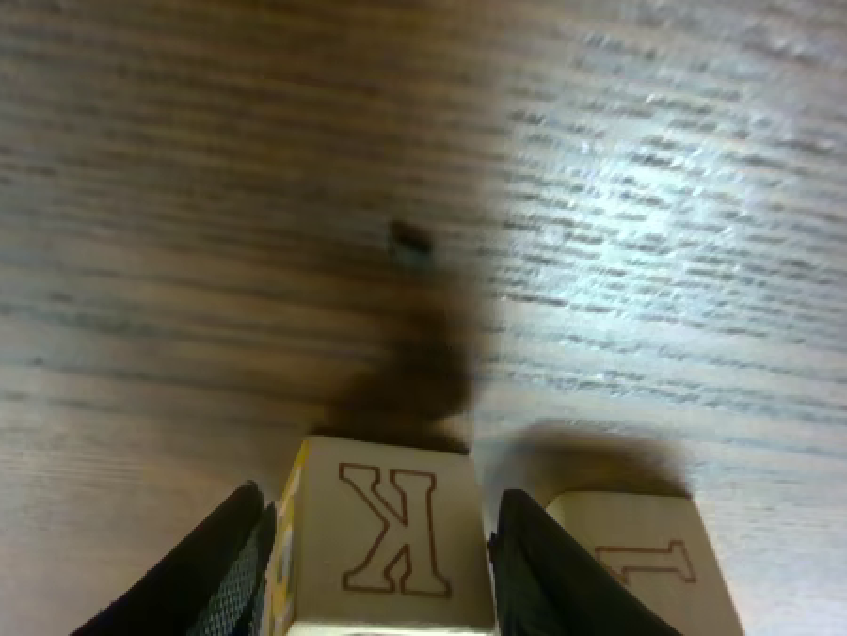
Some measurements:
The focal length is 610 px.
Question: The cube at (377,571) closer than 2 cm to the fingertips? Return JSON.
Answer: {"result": true}

